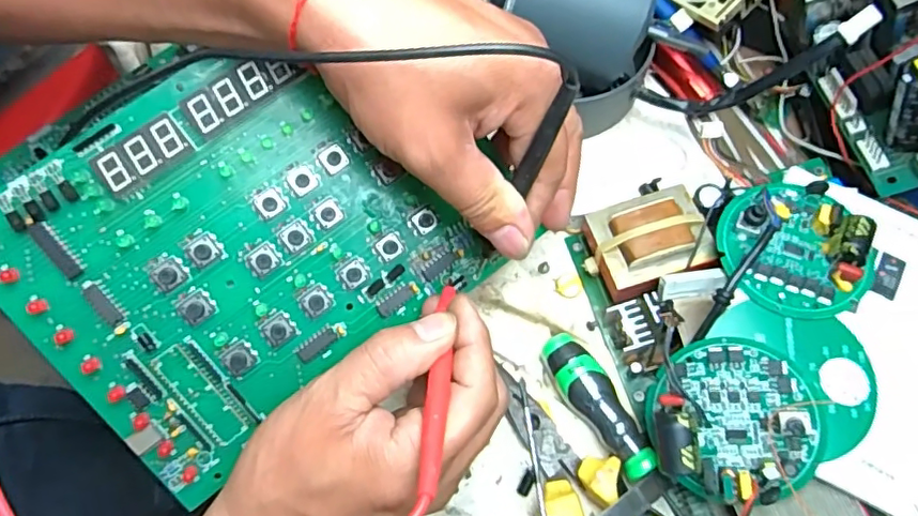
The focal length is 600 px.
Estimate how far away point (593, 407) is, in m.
0.293
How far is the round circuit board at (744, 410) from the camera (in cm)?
26.5
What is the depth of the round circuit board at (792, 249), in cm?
28.7
